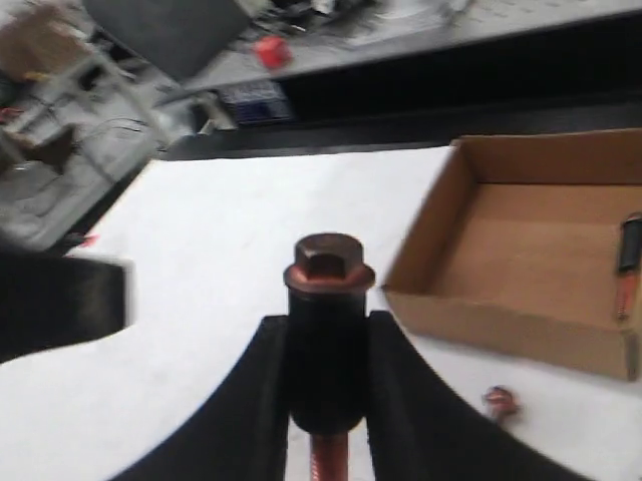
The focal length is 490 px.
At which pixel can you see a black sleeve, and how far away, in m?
(324, 371), 0.102 m

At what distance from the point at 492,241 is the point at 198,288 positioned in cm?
29.2

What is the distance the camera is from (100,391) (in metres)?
0.455

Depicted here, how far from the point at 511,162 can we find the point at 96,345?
43.8cm

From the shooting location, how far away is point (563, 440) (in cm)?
26.5

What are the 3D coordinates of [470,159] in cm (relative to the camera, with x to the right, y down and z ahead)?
(12.3, -5.0, 41.5)

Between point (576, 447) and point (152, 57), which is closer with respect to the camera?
point (576, 447)

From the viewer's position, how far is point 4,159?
6.756 ft

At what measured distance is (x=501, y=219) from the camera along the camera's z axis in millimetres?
395

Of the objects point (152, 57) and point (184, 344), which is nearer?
point (184, 344)

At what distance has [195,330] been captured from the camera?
18.13 inches

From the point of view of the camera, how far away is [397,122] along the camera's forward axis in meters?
0.572

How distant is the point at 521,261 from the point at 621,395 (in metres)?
0.113

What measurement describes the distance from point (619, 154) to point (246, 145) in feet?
1.594

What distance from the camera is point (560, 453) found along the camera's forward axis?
261 millimetres

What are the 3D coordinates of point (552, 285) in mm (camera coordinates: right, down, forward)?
(153, 44, 333)

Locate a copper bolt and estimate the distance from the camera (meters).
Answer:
[330,262], 0.099 meters

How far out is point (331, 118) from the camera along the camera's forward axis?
0.650m

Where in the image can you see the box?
(511, 326)

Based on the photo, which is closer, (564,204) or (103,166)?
(564,204)
